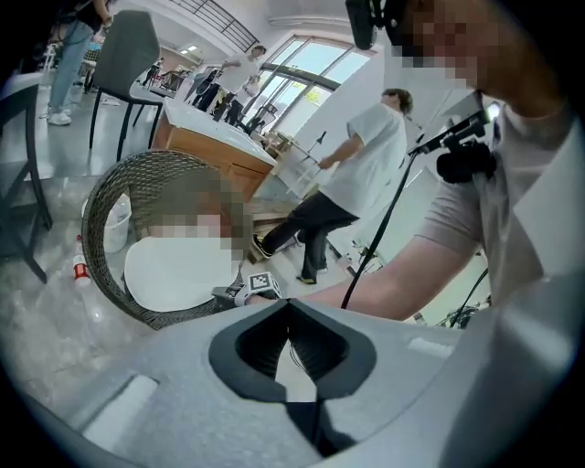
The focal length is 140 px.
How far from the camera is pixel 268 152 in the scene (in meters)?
2.57

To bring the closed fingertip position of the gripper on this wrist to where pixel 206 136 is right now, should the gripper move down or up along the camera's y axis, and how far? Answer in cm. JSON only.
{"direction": "up", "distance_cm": 41.0}

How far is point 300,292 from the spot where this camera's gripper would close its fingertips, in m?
1.37

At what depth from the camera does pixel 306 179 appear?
8.476ft

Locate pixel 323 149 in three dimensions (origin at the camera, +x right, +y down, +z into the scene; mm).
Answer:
(661, -1713, 2559)

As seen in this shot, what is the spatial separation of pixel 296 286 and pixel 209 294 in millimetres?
1088

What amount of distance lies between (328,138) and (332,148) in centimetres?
24.3

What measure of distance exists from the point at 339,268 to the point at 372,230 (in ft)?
3.33

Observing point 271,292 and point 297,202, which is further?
point 297,202

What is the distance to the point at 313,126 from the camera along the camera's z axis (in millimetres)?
2552

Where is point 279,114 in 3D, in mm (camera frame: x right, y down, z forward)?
(-328, -3323, 3195)

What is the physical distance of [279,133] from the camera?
2.53 m

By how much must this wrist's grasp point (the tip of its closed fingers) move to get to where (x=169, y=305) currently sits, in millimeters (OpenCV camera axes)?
(-359, 159, 185)

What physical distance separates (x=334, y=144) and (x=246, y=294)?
3041 mm

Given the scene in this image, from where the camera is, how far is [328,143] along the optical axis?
2.49m

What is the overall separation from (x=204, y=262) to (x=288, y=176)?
2669 mm

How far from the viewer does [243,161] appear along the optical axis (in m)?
0.63

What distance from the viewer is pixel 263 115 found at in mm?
2454

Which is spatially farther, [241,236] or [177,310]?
[241,236]

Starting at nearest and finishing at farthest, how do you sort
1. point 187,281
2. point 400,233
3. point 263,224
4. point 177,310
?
point 177,310 < point 187,281 < point 263,224 < point 400,233

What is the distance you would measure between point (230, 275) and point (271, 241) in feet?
2.36

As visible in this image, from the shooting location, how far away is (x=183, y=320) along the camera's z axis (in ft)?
0.98

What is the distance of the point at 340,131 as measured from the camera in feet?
7.71

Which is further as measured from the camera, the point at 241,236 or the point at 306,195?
the point at 306,195

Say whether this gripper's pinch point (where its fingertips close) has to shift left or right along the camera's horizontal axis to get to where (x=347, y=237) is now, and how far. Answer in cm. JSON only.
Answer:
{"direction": "right", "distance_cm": 114.3}

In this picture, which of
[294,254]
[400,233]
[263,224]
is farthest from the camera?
[400,233]

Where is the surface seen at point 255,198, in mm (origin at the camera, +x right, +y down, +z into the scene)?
(-433, -413, 1634)
